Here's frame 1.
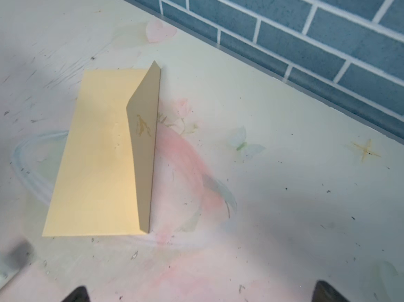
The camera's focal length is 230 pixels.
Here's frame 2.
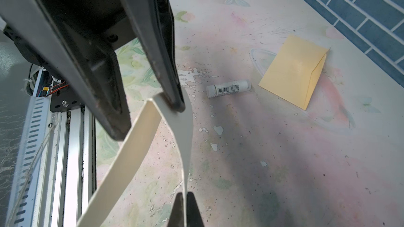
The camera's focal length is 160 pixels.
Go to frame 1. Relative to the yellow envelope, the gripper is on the right.
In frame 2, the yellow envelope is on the right.
